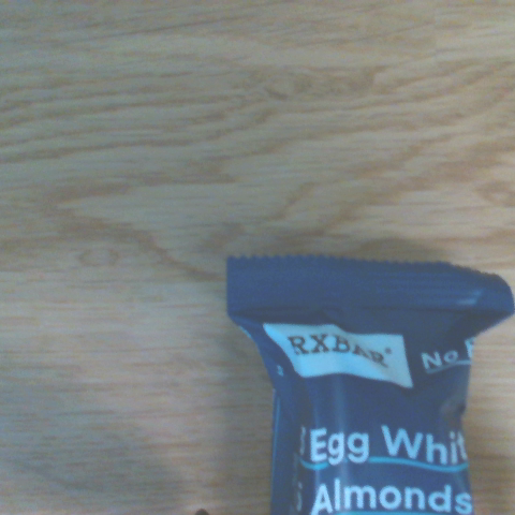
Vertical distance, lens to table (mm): 156
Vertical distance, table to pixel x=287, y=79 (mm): 0
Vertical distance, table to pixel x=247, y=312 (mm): 17
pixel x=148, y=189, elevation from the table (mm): 0
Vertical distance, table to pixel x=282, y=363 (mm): 21
